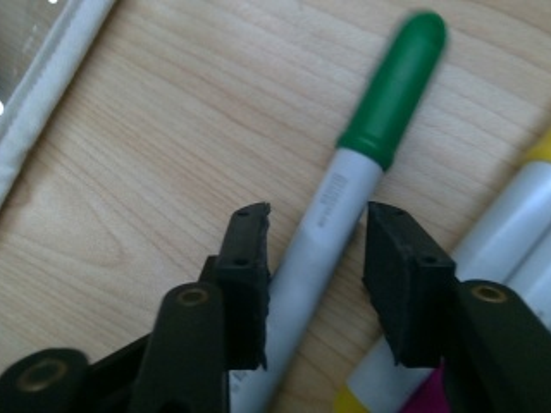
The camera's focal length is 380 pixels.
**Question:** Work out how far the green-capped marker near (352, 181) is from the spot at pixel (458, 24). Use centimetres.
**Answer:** Approx. 6.5 centimetres

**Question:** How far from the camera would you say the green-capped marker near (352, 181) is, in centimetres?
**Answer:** Approx. 10.3 centimetres

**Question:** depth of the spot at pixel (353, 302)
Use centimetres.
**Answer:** Approx. 11.2 centimetres

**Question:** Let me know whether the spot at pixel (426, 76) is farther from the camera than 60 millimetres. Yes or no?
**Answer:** Yes

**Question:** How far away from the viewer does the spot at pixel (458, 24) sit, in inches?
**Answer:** Approx. 4.6 inches

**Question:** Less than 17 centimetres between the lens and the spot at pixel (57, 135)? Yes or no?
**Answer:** Yes

